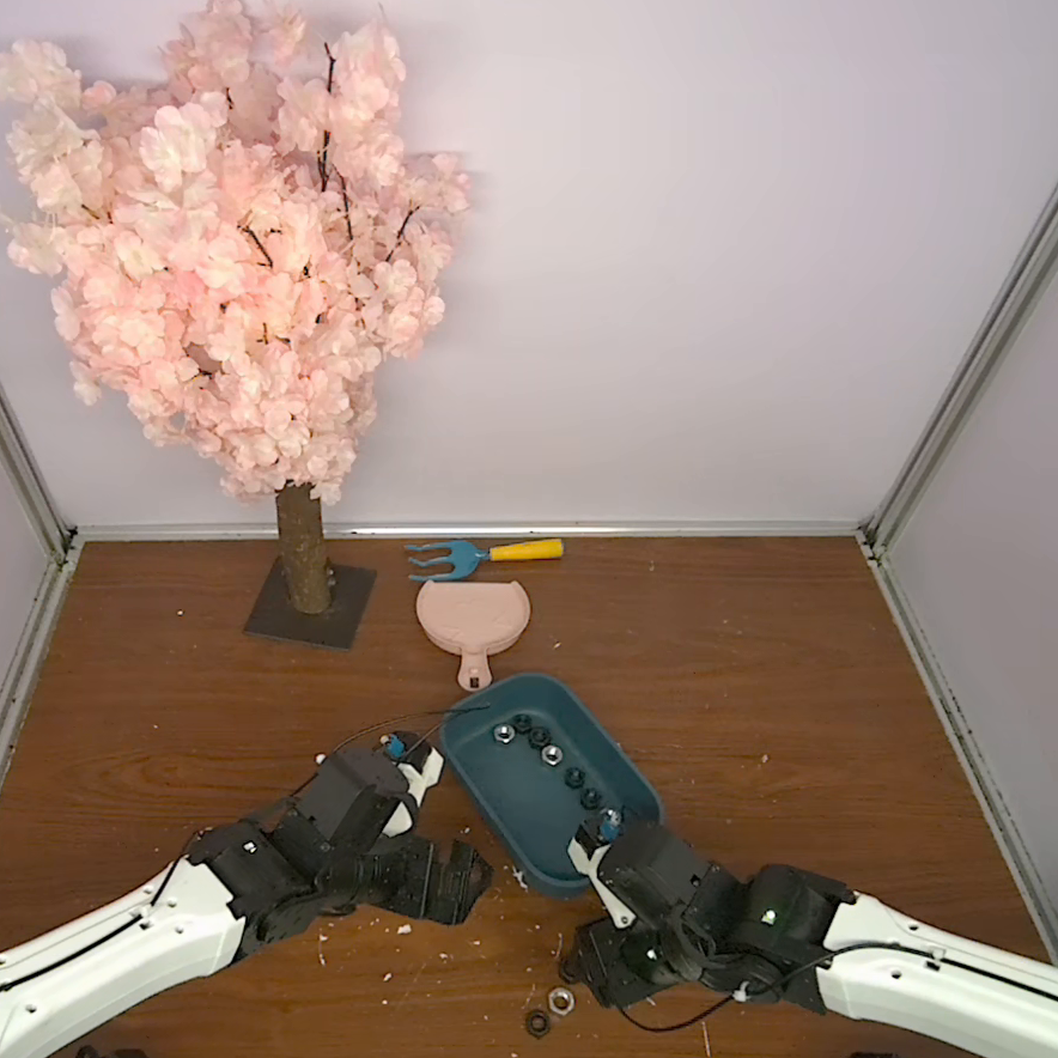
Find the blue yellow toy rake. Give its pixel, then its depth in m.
(458, 561), 1.192 m
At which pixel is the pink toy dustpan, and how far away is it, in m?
(473, 621), 1.133 m
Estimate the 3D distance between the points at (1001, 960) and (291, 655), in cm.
80.2
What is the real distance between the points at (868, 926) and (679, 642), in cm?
59.4
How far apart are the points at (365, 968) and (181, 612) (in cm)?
53.1
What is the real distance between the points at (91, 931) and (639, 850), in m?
0.369
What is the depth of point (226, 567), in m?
1.187
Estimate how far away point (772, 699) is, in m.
1.062
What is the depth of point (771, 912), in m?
0.571
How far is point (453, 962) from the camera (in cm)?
86.0
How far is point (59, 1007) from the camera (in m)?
0.467
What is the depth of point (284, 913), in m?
0.579
